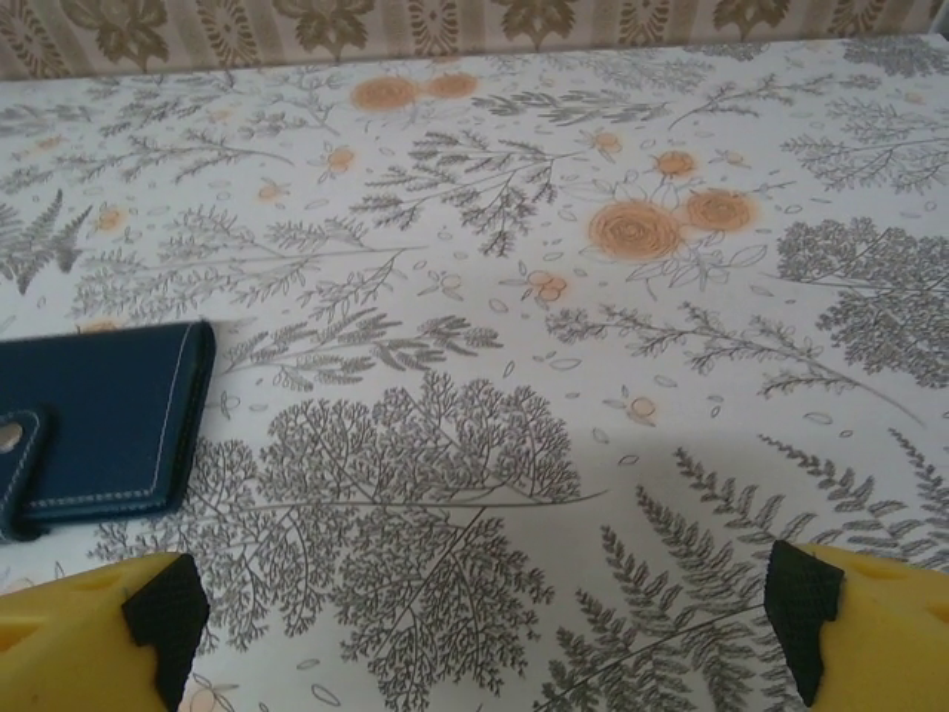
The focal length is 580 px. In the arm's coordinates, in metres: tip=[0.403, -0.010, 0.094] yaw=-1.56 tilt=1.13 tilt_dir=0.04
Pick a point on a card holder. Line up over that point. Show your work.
Card holder: pixel (97, 423)
Where the gripper would land: (501, 677)
Error right in the picture: about -0.132 m
Error up in the picture: about 0.075 m
Picture right, in the arm's axes = (cos(yaw), sin(yaw)) = (cos(-1.56), sin(-1.56)) = (0.011, -1.000)
Picture up, in the arm's axes = (-sin(yaw), cos(yaw)) = (1.000, 0.011)
Move = error right * picture right + error up * picture up = -0.132 * (0.011, -1.000) + 0.075 * (1.000, 0.011) = (0.074, 0.133) m
Goal = tip + move = (0.403, -0.010) + (0.074, 0.133) = (0.477, 0.123) m
Distance to move = sqrt(0.074^2 + 0.133^2) = 0.152 m
Lined up to begin with (within 0.02 m)? 0.152 >= 0.02, so no
